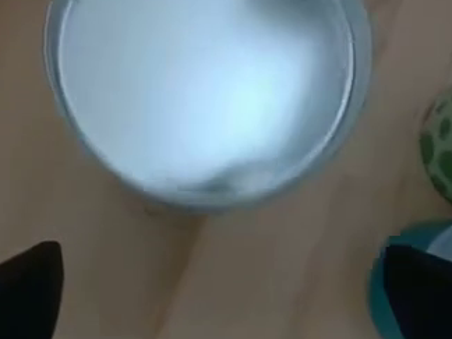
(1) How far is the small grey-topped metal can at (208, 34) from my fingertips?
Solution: 0.054 metres
